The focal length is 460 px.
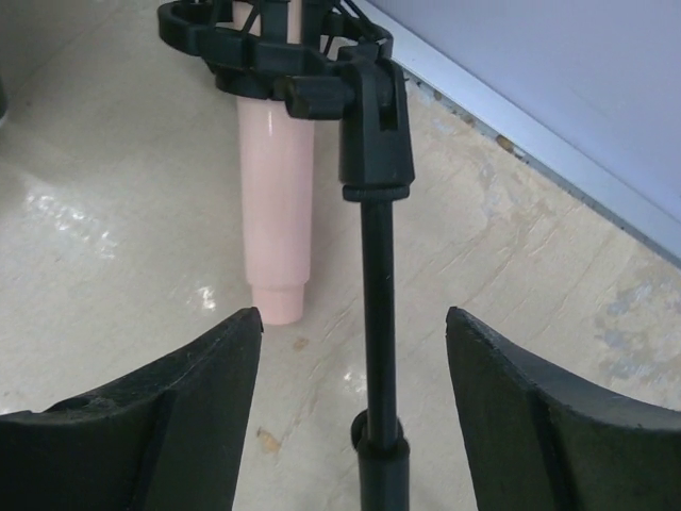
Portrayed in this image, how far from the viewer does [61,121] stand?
0.23m

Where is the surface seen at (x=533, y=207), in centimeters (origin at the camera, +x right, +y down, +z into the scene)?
(11.6, -2.9, 27.2)

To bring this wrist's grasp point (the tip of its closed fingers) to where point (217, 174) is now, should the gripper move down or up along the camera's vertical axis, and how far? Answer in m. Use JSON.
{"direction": "up", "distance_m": 0.071}

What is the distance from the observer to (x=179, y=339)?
0.24 meters

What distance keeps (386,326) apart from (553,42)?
0.591ft

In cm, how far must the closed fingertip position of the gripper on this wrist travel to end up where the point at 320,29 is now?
11.9

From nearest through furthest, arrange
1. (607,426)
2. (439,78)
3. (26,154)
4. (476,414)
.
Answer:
(607,426), (476,414), (26,154), (439,78)

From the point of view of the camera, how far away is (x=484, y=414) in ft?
0.34

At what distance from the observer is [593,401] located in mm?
74

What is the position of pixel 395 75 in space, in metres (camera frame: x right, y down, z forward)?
(0.016, -0.053, 0.135)

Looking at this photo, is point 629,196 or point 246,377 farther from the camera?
point 629,196

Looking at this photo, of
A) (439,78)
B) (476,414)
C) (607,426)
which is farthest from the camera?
(439,78)

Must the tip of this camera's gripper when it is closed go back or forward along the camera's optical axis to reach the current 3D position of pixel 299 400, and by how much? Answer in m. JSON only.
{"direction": "forward", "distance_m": 0.102}

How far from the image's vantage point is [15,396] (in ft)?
0.75

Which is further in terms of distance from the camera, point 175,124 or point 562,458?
point 175,124

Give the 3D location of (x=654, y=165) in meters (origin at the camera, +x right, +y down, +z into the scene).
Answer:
(0.189, -0.054, 0.270)

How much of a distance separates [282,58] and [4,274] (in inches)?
6.92

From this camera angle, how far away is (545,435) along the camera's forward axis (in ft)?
0.23

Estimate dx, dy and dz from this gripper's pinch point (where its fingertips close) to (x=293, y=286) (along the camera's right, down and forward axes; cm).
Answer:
(-2.6, -1.3, 7.2)

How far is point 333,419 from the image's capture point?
0.25m

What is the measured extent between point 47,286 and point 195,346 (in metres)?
0.17

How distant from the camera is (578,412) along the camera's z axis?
0.214ft

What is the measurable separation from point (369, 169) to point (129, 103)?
0.537 feet

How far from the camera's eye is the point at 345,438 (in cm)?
25.3

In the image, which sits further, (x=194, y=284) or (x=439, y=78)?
(x=439, y=78)

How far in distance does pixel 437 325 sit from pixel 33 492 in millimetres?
229

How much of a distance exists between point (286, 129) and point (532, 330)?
0.609 ft
